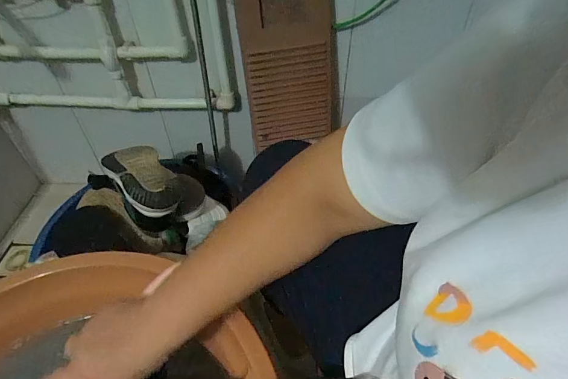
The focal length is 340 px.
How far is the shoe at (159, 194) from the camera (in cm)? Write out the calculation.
Edges: (138, 145), (183, 222)
True span across the line of sight ≈ 18.4 cm
Span in pixels = √((183 − 138)² + (222 − 145)²) = 89 px
Depth = focal length × true span ÷ span in pixels = 340 × 18.4 ÷ 89 = 70.3 cm
